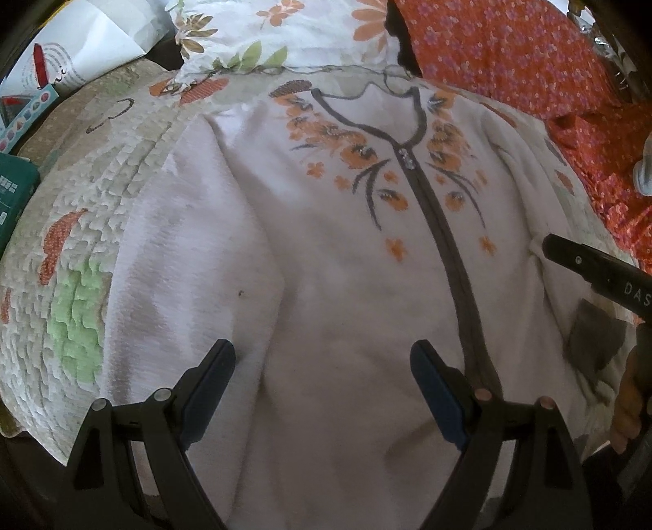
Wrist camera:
Q: Please tell me the depth of the surface at x=287, y=400 as seen from the camera. (Unit: millimetres)
A: 124 mm
Q: Range to the surface at x=259, y=441? (Unit: millimetres)
A: 112 mm
Q: Measure the surface at x=259, y=441 to the surface at x=297, y=268, straight line. (Unit: millimetres)
A: 109 mm
Q: What's the extra depth of the surface at x=420, y=212 beyond the surface at x=139, y=289? (Unit: millimetres)
A: 49 mm
Q: If I'm looking through this camera, how far away is the surface at x=297, y=268? (Unit: millimetres)
A: 162 mm
Q: Looking at this photo, is the surface at x=261, y=318 or the surface at x=111, y=219 farther from where the picture was taken?
A: the surface at x=111, y=219
Q: how far between the surface at x=261, y=318 and the surface at x=139, y=289
(Unit: millimetres)
A: 93 mm
